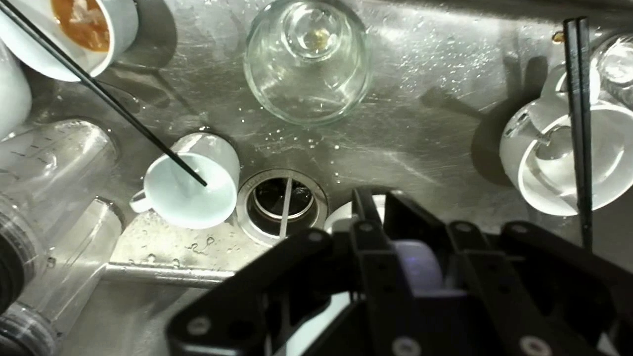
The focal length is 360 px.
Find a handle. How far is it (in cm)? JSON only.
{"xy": [139, 201], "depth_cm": 36.6}
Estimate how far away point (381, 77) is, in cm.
36.6
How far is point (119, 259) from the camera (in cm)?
47.6
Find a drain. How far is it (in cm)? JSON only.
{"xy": [264, 199], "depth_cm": 46.6}
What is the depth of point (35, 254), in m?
0.247
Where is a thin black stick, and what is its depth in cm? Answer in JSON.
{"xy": [152, 139], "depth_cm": 31.9}
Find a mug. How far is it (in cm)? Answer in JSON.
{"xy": [194, 206], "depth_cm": 36.5}
